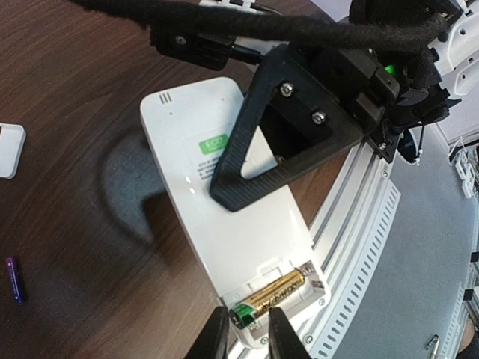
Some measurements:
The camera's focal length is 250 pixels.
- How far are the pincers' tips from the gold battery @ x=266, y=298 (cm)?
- Approximately 1.6 cm
